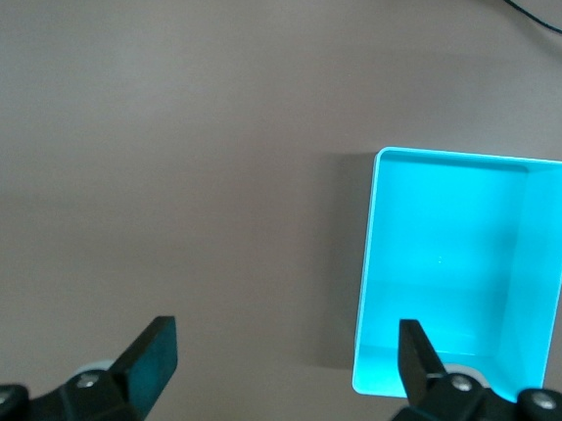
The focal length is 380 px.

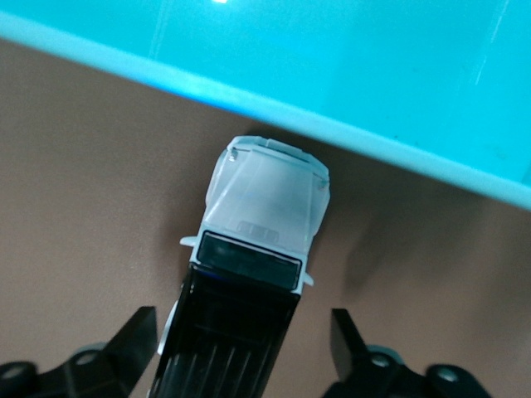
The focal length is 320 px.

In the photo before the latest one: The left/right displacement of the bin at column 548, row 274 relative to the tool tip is 12.3 inches right.
